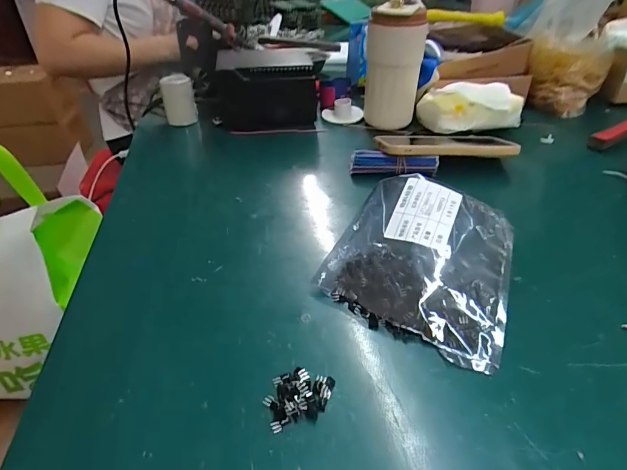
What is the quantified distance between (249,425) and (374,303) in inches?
4.91

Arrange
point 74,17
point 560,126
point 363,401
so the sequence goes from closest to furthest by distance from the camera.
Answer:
point 363,401, point 560,126, point 74,17

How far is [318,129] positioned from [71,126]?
0.882 m

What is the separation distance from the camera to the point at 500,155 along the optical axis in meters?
0.500

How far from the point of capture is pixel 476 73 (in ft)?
2.202

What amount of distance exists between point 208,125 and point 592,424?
576mm

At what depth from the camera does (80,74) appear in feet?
3.215

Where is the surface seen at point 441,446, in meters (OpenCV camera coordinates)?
(0.072, 0.119, 0.229)

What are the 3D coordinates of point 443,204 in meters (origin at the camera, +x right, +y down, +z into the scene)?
(0.112, -0.026, 0.351)

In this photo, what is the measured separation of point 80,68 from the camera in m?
0.987

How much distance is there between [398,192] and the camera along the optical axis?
367mm

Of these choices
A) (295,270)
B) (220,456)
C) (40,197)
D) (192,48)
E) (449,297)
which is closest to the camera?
(220,456)

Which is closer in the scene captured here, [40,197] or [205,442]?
[205,442]

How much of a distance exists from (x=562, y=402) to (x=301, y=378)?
0.534 feet

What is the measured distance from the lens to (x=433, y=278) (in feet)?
1.021

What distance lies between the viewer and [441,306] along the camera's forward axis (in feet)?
0.983

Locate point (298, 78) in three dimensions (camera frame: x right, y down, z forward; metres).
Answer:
(-0.021, -0.227, 0.590)

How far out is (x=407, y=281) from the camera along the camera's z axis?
31.4 centimetres

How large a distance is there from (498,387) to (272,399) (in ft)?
0.471

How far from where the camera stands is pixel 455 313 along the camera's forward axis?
29.9cm

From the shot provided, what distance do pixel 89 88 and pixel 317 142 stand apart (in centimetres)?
72.7

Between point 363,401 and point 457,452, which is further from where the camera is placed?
point 363,401

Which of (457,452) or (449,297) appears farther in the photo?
(449,297)
